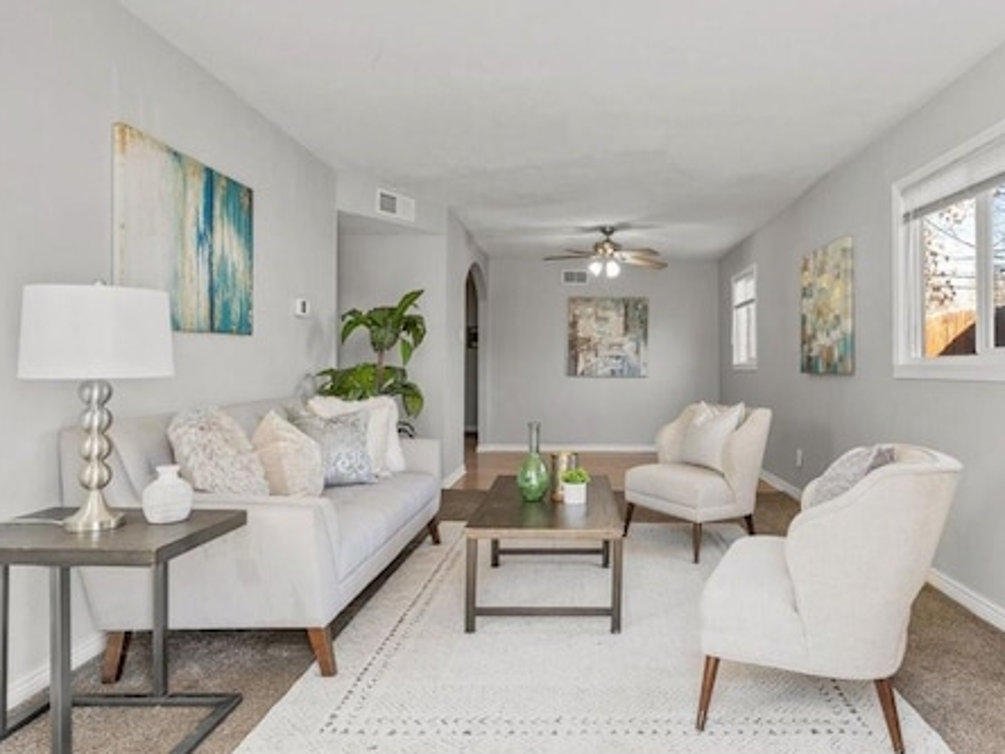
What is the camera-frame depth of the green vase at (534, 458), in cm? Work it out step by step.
Edges: (533, 421), (533, 502)
Real size across the line of sight: about 37.0 cm
Size in the image = 502 - 421 = 81 px
Focal length: about 740 px
Distance = focal length * real size / size in the image = 740 * 37.0 / 81 = 338.0 cm
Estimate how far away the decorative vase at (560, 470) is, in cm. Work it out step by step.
Edges: (561, 450), (560, 502)
Real size across the line of sight: about 24.7 cm
Size in the image = sqrt((561 - 560)^2 + (502 - 450)^2) = 52 px
Distance = focal length * real size / size in the image = 740 * 24.7 / 52 = 351.5 cm
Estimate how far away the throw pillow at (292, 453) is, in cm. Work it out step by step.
Edges: (273, 410), (306, 497)
Real size across the line of sight: about 38.8 cm
Size in the image = sqrt((306 - 273)^2 + (497 - 410)^2) = 93 px
Distance = focal length * real size / size in the image = 740 * 38.8 / 93 = 308.7 cm
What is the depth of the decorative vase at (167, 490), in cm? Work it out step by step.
Edges: (166, 464), (166, 524)
Real size across the line of sight: about 18.2 cm
Size in the image = 524 - 464 = 60 px
Distance = focal length * real size / size in the image = 740 * 18.2 / 60 = 224.5 cm
